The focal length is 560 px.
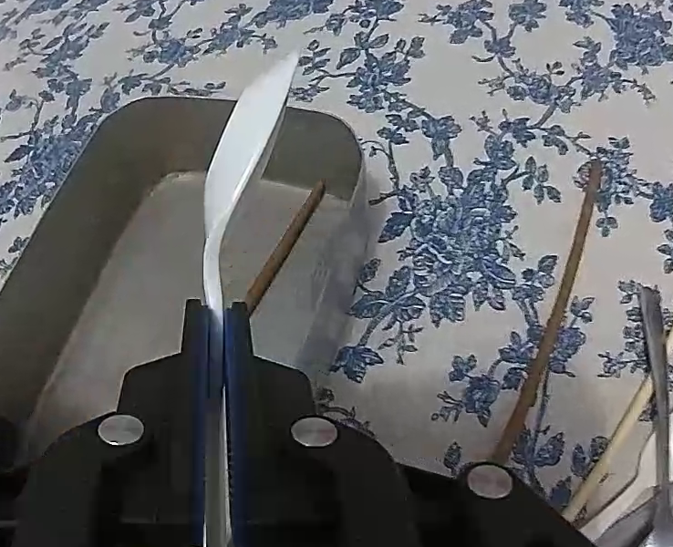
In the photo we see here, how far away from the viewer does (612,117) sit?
0.885ft

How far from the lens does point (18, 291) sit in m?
0.201

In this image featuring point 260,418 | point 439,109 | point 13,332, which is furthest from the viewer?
point 439,109

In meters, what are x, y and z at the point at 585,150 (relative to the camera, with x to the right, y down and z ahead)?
(0.128, -0.055, 0.259)

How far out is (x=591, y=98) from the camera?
277 mm

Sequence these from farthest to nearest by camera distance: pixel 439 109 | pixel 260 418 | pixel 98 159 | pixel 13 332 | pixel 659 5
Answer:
pixel 659 5 → pixel 439 109 → pixel 98 159 → pixel 13 332 → pixel 260 418

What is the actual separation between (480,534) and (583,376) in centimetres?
16.6

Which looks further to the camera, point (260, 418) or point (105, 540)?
point (260, 418)

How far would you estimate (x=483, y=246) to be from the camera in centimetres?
24.4

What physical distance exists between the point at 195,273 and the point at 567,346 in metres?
0.166

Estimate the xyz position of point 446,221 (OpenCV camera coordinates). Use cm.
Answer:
(5.0, -2.2, 25.2)

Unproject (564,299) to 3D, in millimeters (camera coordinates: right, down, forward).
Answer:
(98, 14, 226)

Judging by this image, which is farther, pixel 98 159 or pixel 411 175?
pixel 411 175

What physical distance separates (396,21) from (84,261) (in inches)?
9.11

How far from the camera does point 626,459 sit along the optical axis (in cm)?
19.3

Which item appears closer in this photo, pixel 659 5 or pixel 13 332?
pixel 13 332

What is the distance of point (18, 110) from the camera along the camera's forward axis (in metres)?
0.321

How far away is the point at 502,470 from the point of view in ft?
0.261

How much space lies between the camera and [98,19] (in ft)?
1.205

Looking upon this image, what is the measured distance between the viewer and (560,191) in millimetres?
253

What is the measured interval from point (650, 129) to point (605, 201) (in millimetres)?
60

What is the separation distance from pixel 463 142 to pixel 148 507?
24.1 centimetres

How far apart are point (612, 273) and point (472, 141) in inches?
3.77
